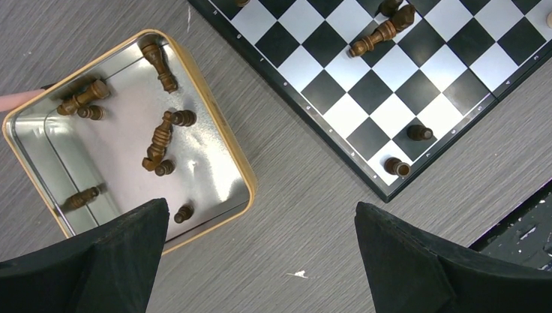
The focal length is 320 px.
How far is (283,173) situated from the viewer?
344mm

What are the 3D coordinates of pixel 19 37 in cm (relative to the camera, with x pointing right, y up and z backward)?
(-27.3, 12.7, -33.7)

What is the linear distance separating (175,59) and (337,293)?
0.306 m

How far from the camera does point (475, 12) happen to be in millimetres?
304

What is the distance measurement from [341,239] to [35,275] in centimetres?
31.9

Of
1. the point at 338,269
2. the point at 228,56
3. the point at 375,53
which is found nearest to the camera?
the point at 375,53

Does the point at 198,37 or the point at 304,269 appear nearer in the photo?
the point at 198,37

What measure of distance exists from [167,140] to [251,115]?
8.9 centimetres

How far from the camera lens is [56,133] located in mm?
346

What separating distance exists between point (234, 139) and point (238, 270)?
0.486ft

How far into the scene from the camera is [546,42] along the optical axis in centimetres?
30.6

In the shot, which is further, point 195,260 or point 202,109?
point 195,260

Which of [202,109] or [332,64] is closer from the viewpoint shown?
[332,64]

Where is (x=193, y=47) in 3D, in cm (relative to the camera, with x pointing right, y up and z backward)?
(-8.5, 11.1, -33.2)

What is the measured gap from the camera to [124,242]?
0.100 meters

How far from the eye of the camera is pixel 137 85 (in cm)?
33.7

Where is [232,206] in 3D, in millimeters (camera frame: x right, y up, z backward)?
(-48, -55, -348)

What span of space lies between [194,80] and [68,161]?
18.6 centimetres

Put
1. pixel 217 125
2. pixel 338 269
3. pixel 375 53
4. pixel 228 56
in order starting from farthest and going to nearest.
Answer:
pixel 338 269 > pixel 228 56 > pixel 375 53 > pixel 217 125

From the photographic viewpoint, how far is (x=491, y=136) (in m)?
0.333

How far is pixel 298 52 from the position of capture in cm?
31.3

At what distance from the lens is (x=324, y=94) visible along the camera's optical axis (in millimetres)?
317

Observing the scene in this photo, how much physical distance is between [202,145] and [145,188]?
0.081 m
